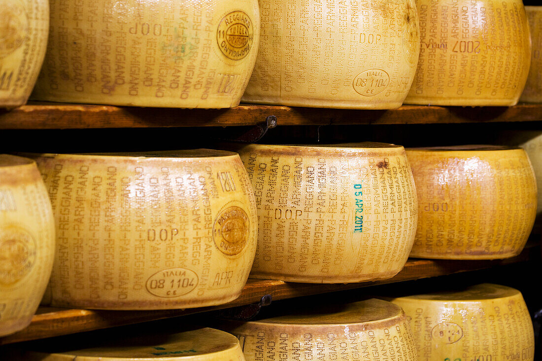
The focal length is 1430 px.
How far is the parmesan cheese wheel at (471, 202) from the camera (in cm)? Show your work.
Edges: (417, 202), (537, 202)
Real size ≈ 22.9 cm
Apparent size = 537 - 417 = 120 px
Depth = focal length * real size / apparent size = 1430 * 22.9 / 120 = 272.9 cm
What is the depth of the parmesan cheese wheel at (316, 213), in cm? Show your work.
Edges: (257, 213), (417, 213)
Real size ≈ 27.6 cm
Apparent size = 417 - 257 = 160 px
Depth = focal length * real size / apparent size = 1430 * 27.6 / 160 = 246.7 cm
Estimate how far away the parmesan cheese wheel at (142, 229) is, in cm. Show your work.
Edges: (54, 226), (257, 226)
Real size ≈ 31.3 cm
Apparent size = 257 - 54 = 203 px
Depth = focal length * real size / apparent size = 1430 * 31.3 / 203 = 220.5 cm
